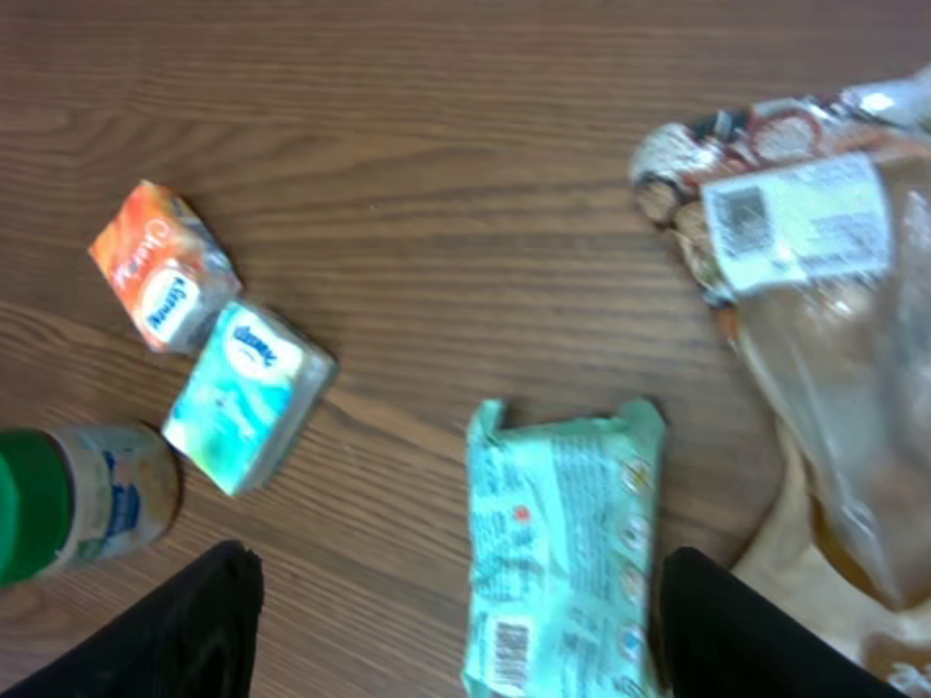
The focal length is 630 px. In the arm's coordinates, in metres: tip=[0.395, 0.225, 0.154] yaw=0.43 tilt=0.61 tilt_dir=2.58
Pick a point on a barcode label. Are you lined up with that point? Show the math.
Barcode label: at (800, 229)
Going straight down, the gripper lands at: (607, 475)
Gap right in the picture ~ 0.061 m
Gap up in the picture ~ 0.078 m
Picture right, in the arm's axes = (cos(yaw), sin(yaw)) = (cos(0.43), sin(0.43)) = (0.909, 0.417)
Picture up, in the arm's axes = (-sin(yaw), cos(yaw)) = (-0.417, 0.909)
Move = gap right * picture right + gap up * picture up = 0.061 * (0.909, 0.417) + 0.078 * (-0.417, 0.909) = (0.023, 0.096) m
Goal = tip + move = (0.395, 0.225) + (0.023, 0.096) = (0.418, 0.321) m
Length of the move = sqrt(0.023**2 + 0.096**2) = 0.099 m
Lined up (within 0.02 m)? 0.099 >= 0.02, so no
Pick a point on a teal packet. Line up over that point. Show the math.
Teal packet: at (563, 475)
Going straight down, the gripper lands at: (607, 475)
Gap right in the picture ~ -0.015 m
Gap up in the picture ~ -0.001 m
Picture right, in the arm's axes = (cos(yaw), sin(yaw)) = (cos(0.43), sin(0.43)) = (0.909, 0.417)
Picture up, in the arm's axes = (-sin(yaw), cos(yaw)) = (-0.417, 0.909)
Move = gap right * picture right + gap up * picture up = -0.015 * (0.909, 0.417) + (-0.001) * (-0.417, 0.909) = (-0.013, -0.007) m
Goal = tip + move = (0.395, 0.225) + (-0.013, -0.007) = (0.382, 0.218) m
Length of the move = sqrt((-0.013)**2 + (-0.007)**2) = 0.015 m
Lined up before moving (within 0.02 m)? 0.015 < 0.02, so yes
